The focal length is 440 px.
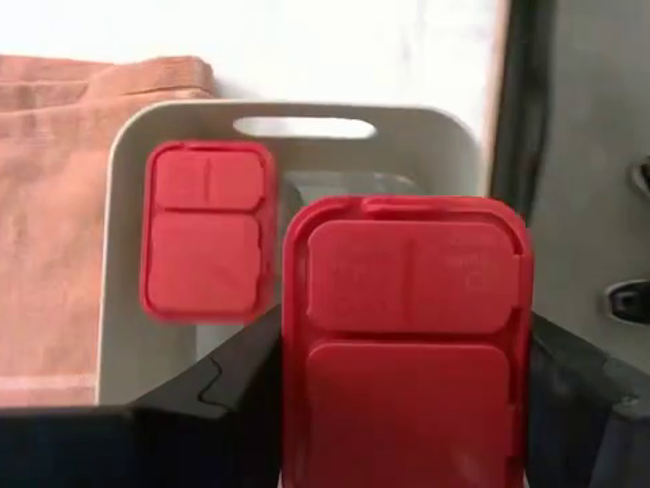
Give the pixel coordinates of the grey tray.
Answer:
[299, 136]

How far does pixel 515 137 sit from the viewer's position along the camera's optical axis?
24.4 cm

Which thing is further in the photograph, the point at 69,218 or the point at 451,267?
the point at 69,218

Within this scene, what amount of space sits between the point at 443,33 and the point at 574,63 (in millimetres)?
842

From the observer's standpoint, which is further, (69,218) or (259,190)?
(69,218)

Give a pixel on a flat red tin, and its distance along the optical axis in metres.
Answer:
(406,344), 0.078 metres

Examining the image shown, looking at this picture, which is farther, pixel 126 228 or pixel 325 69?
pixel 325 69

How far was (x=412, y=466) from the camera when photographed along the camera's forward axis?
0.257ft

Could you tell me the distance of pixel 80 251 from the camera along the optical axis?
24.3cm

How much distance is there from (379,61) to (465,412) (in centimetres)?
22.4

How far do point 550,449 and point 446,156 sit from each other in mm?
126

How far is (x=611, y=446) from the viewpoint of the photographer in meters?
0.059

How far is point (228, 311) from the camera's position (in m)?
0.162

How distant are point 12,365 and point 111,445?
26.5 cm

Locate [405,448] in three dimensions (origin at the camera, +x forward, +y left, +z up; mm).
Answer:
(78, -15, -37)

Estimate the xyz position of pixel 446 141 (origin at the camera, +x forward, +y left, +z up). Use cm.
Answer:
(17.0, -4.8, 4.0)

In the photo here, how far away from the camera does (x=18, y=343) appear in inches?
9.74

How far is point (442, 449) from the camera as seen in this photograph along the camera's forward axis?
7.8 centimetres

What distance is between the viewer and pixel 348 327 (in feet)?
0.258
